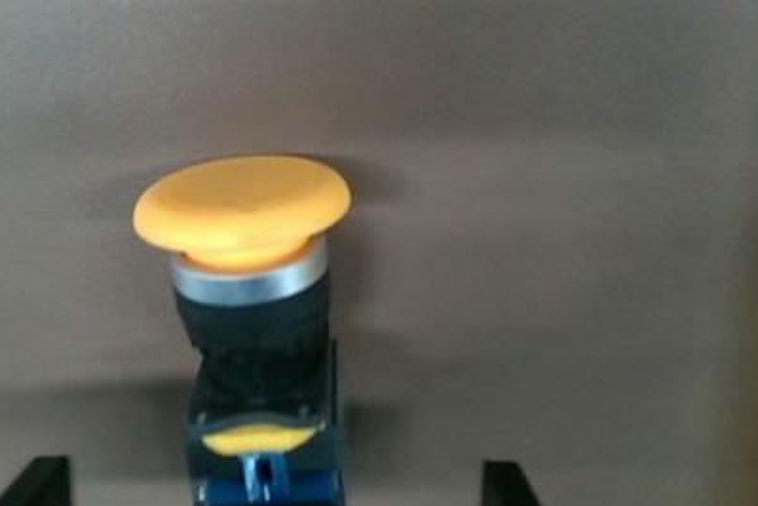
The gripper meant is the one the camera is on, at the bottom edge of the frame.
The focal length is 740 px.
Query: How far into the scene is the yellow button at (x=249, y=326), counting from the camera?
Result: about 0.127 meters
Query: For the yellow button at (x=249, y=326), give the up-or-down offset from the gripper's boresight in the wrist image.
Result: 0.044 meters up
